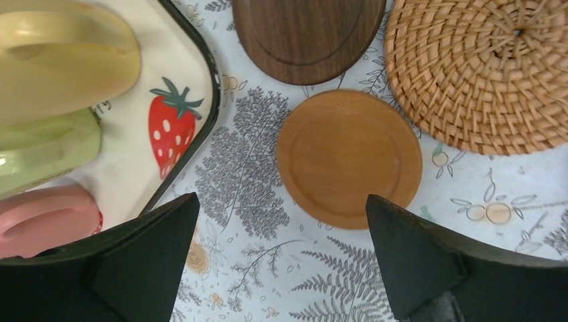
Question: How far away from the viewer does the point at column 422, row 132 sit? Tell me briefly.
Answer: The point at column 422, row 132 sits 15.7 cm from the camera.

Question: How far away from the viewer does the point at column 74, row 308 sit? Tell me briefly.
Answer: The point at column 74, row 308 sits 6.4 cm from the camera.

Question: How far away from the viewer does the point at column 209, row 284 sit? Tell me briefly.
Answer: The point at column 209, row 284 sits 29.2 cm from the camera.

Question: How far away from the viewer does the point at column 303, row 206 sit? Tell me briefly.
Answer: The point at column 303, row 206 sits 20.5 cm from the camera.

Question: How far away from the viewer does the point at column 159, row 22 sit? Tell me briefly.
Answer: The point at column 159, row 22 sits 20.5 cm from the camera.

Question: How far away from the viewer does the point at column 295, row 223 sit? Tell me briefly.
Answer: The point at column 295, row 223 sits 21.7 cm from the camera.

